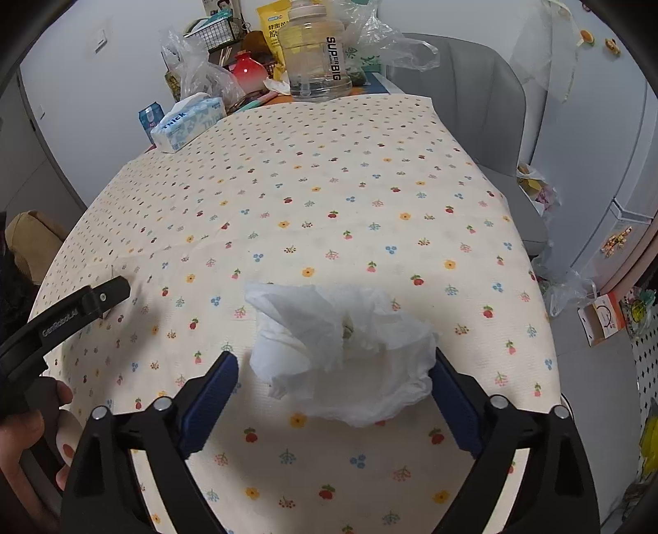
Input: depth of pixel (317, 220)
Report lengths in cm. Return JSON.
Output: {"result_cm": 18.4}
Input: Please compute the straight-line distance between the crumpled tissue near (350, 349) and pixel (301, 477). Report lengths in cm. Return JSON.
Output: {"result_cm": 6.8}
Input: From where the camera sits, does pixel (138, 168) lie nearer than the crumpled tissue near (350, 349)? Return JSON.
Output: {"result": false}
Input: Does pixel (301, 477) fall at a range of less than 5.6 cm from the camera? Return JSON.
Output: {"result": false}
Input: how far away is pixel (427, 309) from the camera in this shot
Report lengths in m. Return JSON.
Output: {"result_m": 0.132}
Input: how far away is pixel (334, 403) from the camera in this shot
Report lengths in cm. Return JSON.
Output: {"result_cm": 9.6}
